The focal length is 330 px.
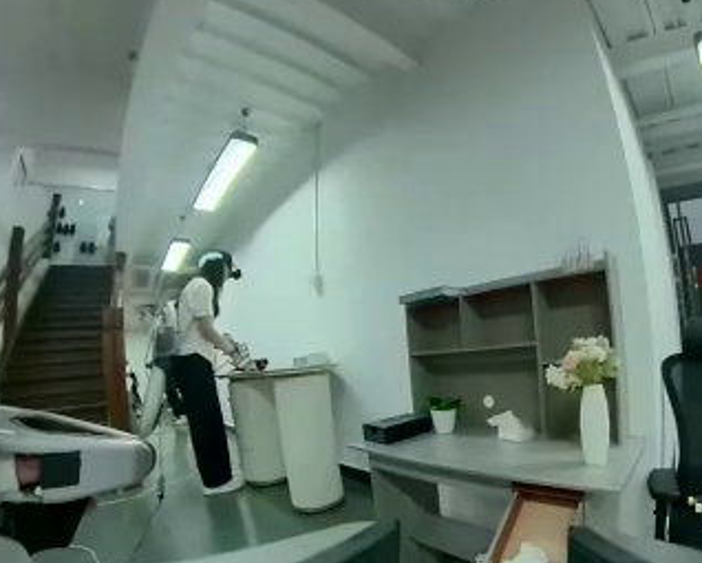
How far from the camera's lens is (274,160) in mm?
3163

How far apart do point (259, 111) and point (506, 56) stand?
1.733 metres

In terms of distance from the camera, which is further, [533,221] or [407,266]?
[407,266]

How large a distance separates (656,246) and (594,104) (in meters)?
0.619

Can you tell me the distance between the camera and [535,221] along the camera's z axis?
1.101 meters

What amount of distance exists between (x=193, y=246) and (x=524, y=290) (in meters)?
4.981

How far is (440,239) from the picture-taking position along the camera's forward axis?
1483mm

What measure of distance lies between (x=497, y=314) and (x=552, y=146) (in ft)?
2.205

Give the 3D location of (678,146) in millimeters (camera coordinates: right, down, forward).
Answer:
(2559, -1370, 1938)

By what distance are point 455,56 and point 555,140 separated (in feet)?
2.693

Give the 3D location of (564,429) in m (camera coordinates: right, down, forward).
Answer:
(0.694, 0.486, 0.882)

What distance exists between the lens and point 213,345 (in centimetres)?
219.0

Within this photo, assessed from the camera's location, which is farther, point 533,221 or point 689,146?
point 689,146

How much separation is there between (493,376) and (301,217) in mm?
1967

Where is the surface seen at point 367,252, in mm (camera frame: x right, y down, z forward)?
(88, -159, 1931)

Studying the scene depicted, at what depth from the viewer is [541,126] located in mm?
1127

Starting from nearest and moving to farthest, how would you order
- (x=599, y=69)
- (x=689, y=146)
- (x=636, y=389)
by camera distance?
1. (x=636, y=389)
2. (x=599, y=69)
3. (x=689, y=146)

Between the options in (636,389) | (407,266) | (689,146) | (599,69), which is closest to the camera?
(636,389)

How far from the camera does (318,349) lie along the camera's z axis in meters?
2.299

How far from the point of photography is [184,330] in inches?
84.41

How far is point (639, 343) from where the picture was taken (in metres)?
0.733

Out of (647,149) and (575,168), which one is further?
(647,149)

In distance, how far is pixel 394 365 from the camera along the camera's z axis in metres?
1.659
